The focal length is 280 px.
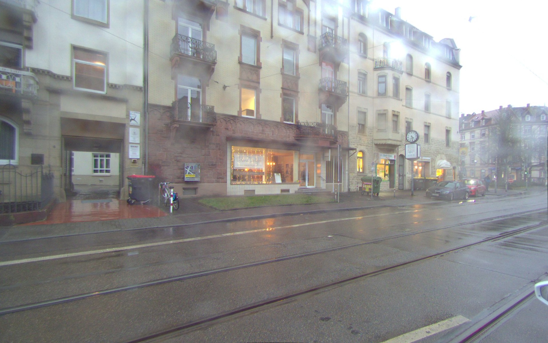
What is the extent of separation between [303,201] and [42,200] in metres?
10.7

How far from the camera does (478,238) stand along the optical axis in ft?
23.1

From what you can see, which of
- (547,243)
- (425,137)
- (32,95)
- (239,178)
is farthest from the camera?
(425,137)

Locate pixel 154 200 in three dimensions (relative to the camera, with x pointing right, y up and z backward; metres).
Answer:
(-5.53, -1.16, -12.77)

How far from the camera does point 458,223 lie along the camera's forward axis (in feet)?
29.7

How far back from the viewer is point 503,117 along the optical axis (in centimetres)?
4666

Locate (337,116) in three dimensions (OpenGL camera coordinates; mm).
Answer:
(5275, 4663, -24012)

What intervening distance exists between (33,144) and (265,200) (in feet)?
35.0

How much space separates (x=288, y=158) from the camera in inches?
1044

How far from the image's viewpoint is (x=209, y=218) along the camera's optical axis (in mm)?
9926

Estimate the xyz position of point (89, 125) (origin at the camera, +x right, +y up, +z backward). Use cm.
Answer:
(-965, 239, -1450)

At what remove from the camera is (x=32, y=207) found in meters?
8.80

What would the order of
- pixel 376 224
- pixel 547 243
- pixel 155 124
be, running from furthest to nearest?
pixel 155 124 → pixel 376 224 → pixel 547 243

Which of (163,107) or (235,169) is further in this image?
(235,169)

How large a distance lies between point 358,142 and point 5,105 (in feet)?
76.9

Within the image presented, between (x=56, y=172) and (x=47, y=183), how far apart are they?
1.65 m

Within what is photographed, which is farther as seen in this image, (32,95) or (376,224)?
(32,95)

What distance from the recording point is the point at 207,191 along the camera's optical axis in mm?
17471

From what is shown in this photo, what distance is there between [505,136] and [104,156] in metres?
61.8

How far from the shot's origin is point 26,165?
12.4 m

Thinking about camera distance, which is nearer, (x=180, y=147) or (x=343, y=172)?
(x=180, y=147)

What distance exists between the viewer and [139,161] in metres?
15.1

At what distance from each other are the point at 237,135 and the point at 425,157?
24.0 m
